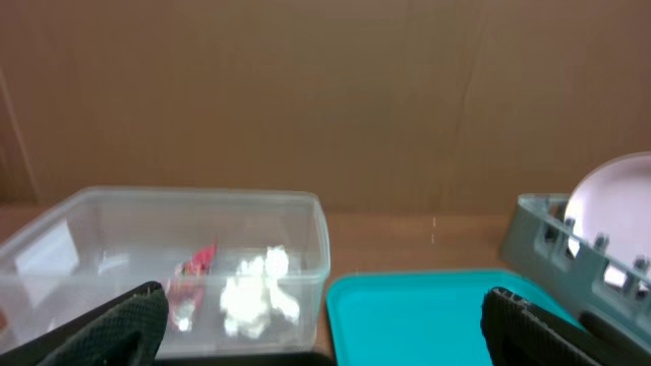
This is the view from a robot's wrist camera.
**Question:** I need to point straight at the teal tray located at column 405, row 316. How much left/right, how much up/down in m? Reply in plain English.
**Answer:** Slide 0.098 m to the right and 0.257 m down.

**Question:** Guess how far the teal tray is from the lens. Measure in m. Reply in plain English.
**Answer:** It's roughly 0.410 m from the lens.

